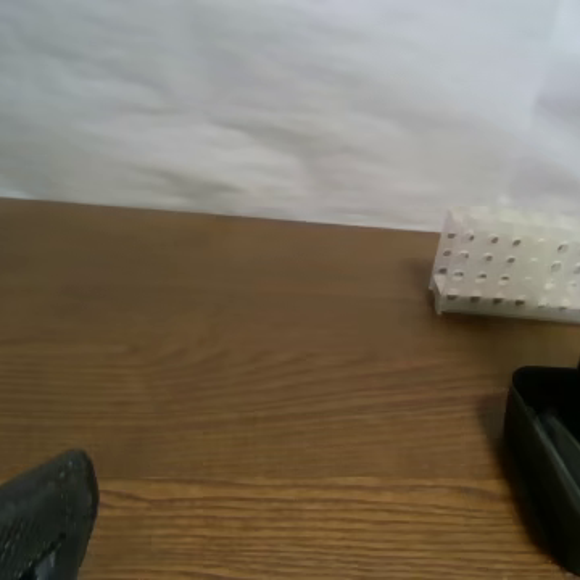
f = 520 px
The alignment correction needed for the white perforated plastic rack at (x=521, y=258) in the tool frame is 14.8 cm to the right and 11.0 cm down.
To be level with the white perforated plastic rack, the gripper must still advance 37.4 cm.
